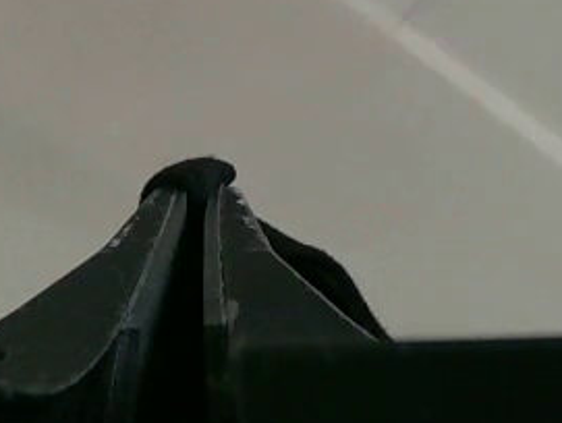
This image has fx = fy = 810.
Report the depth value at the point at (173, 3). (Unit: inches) 25.0
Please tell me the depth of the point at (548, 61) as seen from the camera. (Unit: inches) 28.8
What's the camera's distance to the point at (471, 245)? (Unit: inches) 33.7
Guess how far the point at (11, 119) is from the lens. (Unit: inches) 25.9
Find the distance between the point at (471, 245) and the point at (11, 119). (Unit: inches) 18.8
